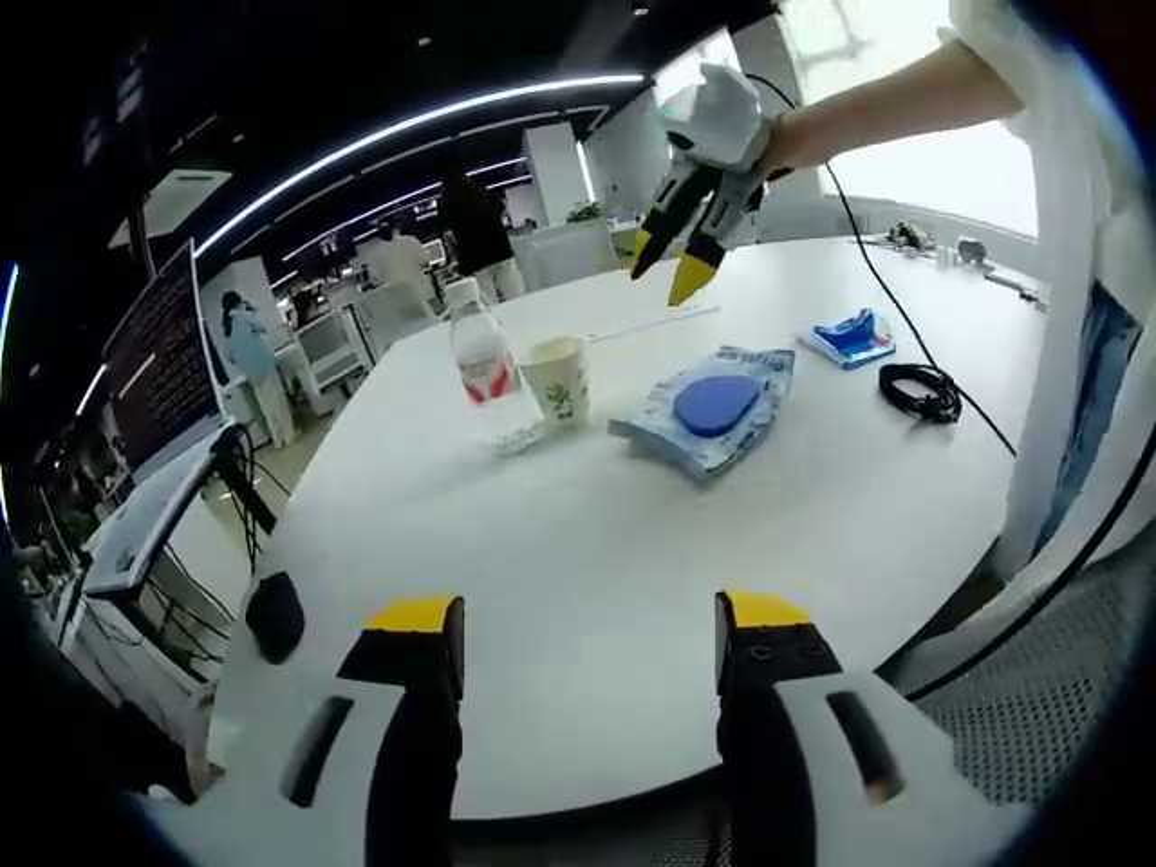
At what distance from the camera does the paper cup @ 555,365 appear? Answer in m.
0.36
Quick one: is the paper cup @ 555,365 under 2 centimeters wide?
Nope.
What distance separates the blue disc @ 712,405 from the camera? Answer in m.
0.35
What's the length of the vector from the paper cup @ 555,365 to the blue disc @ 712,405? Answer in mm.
156
